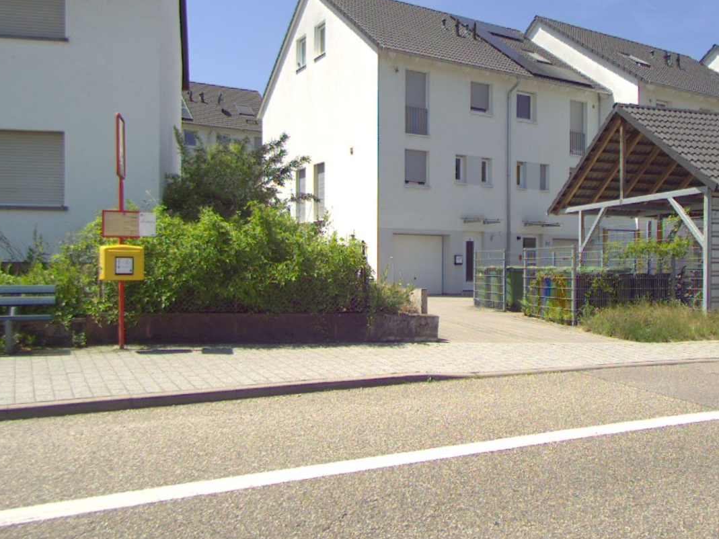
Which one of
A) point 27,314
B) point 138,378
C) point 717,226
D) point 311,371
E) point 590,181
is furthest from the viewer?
point 590,181

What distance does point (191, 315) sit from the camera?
9353mm

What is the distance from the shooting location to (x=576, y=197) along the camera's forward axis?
713 inches

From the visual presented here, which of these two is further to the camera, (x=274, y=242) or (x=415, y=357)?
(x=274, y=242)

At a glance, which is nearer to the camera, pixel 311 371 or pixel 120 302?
pixel 311 371

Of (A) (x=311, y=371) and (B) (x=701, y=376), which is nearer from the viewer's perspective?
(A) (x=311, y=371)

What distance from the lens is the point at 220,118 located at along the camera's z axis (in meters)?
48.3

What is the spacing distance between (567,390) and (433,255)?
17517mm

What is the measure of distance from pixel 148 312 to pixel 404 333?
3.68 m

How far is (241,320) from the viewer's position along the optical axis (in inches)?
374

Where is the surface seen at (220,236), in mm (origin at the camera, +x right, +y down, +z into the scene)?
(-1945, -457, 9453)

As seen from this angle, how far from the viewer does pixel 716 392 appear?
7.25 meters

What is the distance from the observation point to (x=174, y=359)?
8025 mm

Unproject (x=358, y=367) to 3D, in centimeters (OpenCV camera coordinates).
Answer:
(0, 112, 791)

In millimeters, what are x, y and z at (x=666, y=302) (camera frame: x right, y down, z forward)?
(6084, 622, 12857)

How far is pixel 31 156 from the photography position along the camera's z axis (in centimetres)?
1164

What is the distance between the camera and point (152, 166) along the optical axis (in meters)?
11.8

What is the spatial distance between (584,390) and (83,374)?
5.40 meters

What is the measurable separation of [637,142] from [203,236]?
12083mm

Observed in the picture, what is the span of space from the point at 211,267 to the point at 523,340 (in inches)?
195

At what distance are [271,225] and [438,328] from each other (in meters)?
3.67

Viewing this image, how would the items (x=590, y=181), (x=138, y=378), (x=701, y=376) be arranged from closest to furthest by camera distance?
(x=138, y=378)
(x=701, y=376)
(x=590, y=181)

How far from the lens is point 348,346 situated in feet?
31.0
